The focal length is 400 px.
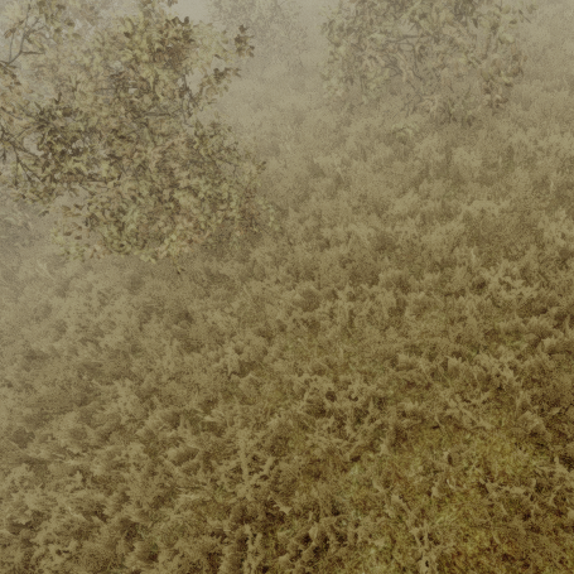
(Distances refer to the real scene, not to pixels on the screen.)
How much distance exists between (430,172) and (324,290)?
2891mm

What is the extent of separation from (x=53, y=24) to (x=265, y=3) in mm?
6946

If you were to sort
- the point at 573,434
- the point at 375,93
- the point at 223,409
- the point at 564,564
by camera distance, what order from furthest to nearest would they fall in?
the point at 375,93 > the point at 223,409 > the point at 573,434 > the point at 564,564

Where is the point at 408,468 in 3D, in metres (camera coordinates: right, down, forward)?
(1.37, 2.05, 4.31)

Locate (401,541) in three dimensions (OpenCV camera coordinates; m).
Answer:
(1.18, 2.63, 3.91)

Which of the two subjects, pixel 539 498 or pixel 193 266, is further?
pixel 193 266

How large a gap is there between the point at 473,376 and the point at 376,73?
621 cm

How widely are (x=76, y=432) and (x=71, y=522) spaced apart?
1.17 metres

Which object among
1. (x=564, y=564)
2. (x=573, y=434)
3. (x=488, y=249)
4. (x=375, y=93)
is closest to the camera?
(x=564, y=564)

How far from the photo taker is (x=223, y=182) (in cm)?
604

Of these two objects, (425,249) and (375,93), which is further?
(375,93)

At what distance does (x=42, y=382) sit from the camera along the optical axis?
6.13 metres

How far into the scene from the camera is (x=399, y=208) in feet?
20.1

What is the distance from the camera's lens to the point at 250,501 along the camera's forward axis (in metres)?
4.33

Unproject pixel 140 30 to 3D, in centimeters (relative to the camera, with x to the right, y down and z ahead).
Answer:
(-146, -259, 444)

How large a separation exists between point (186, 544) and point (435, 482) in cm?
262

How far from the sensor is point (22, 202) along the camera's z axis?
9044 millimetres

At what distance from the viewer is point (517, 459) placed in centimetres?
399

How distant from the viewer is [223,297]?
6.81 meters

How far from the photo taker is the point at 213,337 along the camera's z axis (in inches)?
240

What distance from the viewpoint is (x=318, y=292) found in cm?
595

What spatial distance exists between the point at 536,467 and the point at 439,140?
5.65 meters

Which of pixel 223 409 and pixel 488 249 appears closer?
pixel 223 409
